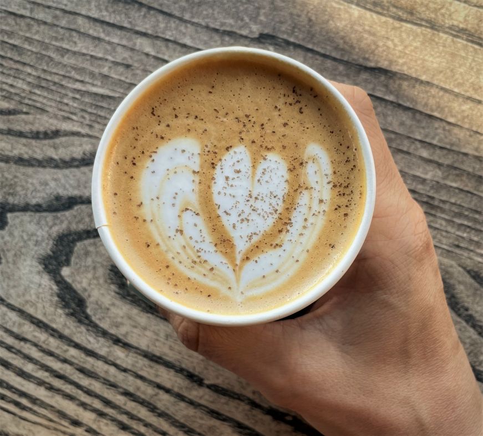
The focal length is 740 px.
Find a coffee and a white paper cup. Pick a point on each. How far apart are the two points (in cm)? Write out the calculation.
Coffee: pixel (235, 184), depth ≈ 23.7 cm
White paper cup: pixel (198, 313), depth ≈ 22.9 cm
Gap across the image ≈ 4.2 cm
Depth gap = 23.7 - 22.9 = 0.8 cm
Distance = √(gap across the image² + depth gap²) = √(4.2² + 0.8²) = 4.3 cm
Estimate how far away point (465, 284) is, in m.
0.294
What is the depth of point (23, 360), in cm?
29.2
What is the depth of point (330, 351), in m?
0.259
